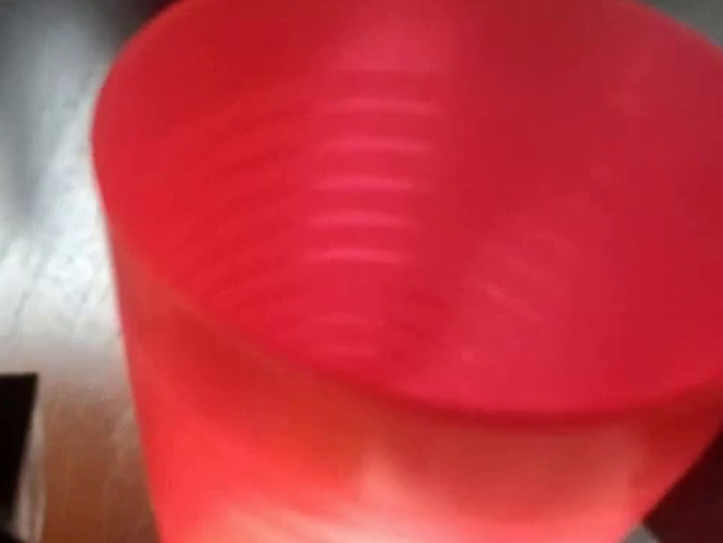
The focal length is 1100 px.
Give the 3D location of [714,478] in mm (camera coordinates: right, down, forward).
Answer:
(43, 26, 150)

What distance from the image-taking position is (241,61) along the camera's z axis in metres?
0.14

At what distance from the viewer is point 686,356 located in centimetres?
13.3

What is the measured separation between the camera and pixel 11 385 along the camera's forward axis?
0.14m

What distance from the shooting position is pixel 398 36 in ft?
0.47

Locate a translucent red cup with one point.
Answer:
(451,207)

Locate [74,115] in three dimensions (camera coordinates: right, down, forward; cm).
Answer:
(-4.1, -2.3, 15.6)

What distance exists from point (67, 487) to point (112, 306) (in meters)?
0.04

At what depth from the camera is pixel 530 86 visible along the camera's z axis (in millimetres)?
144

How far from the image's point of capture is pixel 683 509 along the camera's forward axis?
0.521 ft

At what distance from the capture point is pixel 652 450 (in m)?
0.12

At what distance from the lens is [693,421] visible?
11.7 cm
